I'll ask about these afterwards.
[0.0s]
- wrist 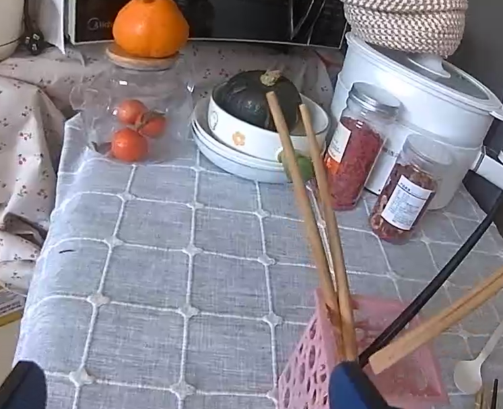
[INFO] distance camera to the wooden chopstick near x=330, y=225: 23 cm
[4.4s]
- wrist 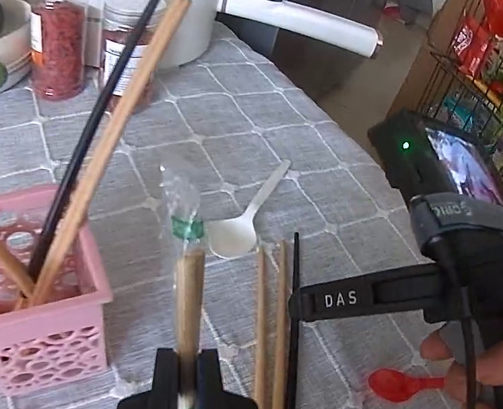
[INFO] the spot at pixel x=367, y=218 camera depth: 40 cm
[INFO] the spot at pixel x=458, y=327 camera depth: 16 cm
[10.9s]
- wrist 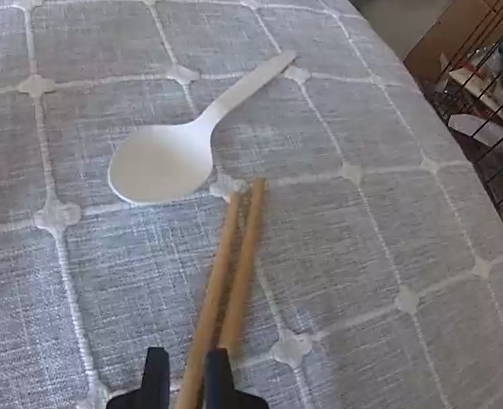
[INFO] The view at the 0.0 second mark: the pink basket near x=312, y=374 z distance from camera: 22 cm
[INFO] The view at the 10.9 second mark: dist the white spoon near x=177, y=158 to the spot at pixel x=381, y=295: 11 cm
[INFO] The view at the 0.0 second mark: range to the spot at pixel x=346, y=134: 45 cm
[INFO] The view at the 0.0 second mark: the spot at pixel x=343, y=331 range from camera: 24 cm
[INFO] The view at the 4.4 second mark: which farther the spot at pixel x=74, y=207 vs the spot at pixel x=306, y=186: the spot at pixel x=306, y=186
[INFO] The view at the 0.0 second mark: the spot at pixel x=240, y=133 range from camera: 46 cm
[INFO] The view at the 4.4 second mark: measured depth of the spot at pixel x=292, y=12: 47 cm
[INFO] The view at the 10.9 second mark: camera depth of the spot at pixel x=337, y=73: 26 cm
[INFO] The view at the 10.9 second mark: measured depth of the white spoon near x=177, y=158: 16 cm
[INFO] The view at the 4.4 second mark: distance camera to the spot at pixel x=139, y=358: 24 cm
